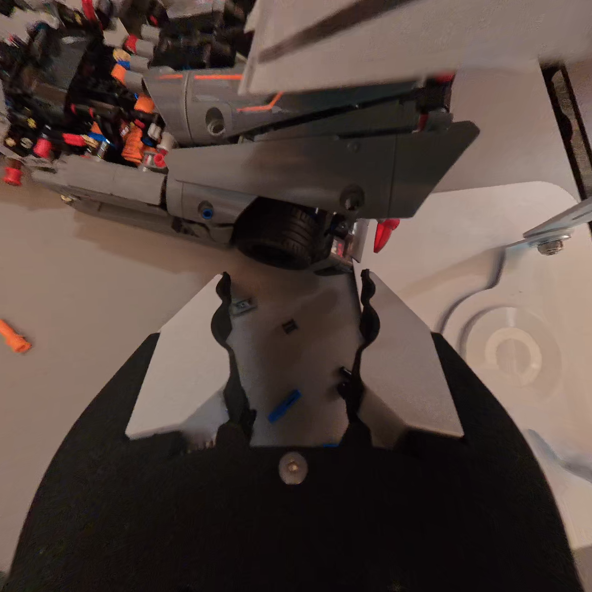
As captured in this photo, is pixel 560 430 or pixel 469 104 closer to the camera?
pixel 560 430

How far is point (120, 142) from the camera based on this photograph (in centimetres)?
13.7

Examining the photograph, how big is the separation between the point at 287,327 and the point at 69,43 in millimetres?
189

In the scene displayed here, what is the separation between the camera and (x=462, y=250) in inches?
6.60

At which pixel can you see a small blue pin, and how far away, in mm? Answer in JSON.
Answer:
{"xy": [283, 405], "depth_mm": 148}

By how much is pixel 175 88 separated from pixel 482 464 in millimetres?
152

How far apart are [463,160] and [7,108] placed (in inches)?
10.53

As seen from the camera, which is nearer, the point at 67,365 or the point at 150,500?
the point at 150,500

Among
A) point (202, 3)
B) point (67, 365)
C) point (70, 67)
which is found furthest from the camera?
point (67, 365)

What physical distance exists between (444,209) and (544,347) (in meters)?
0.106

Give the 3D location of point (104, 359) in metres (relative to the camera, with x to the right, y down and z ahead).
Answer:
(-0.117, 0.039, 0.151)

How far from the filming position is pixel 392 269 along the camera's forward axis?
0.164 meters

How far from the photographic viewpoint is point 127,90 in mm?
132

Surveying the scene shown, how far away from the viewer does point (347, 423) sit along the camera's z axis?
0.502 feet

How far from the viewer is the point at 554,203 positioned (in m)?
0.175

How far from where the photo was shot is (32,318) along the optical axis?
0.152 meters

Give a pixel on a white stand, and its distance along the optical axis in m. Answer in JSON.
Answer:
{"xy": [512, 320], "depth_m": 0.155}

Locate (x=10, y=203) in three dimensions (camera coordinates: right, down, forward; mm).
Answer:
(-184, -60, 160)

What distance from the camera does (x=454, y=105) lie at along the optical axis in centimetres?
18.5
